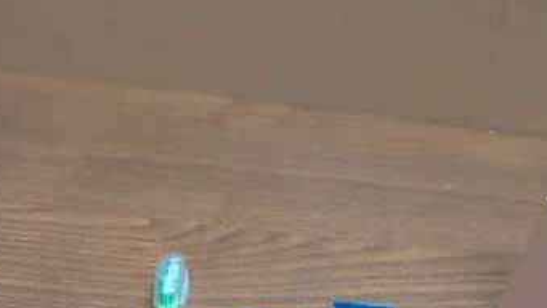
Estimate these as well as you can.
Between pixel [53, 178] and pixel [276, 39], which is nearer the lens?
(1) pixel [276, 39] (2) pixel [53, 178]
(2) pixel [53, 178]

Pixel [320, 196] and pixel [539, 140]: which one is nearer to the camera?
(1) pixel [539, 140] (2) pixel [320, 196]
(2) pixel [320, 196]

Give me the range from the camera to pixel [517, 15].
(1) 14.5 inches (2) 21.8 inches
(2) 21.8 inches

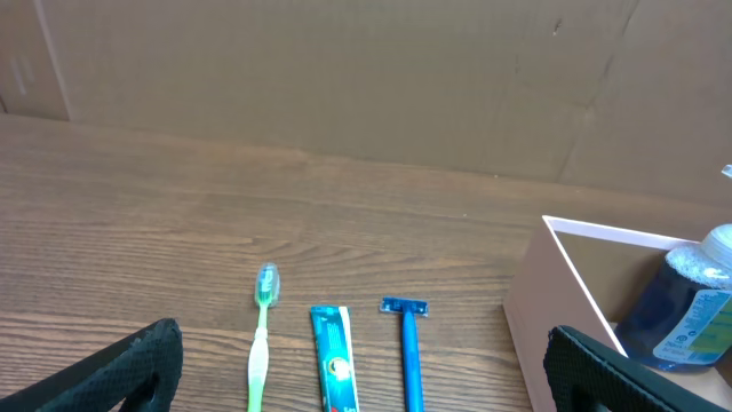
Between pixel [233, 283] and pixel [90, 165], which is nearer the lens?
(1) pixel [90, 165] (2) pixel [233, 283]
(2) pixel [233, 283]

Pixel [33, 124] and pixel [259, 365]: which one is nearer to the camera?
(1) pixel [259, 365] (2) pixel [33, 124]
(1) pixel [259, 365]

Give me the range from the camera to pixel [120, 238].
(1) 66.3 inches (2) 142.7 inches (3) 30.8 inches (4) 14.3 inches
(4) 14.3 inches

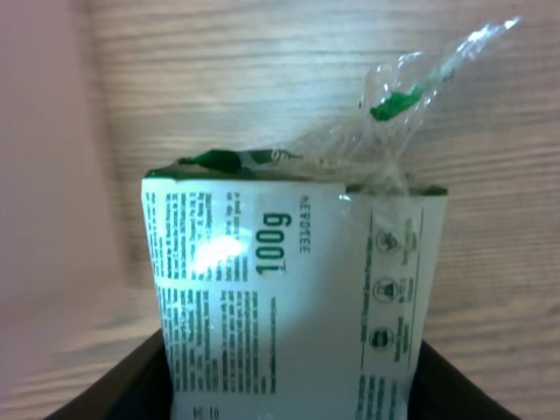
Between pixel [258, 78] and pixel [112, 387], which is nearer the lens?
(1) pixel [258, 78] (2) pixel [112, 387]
(2) pixel [112, 387]

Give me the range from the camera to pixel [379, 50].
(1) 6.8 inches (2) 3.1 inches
(1) 6.8 inches

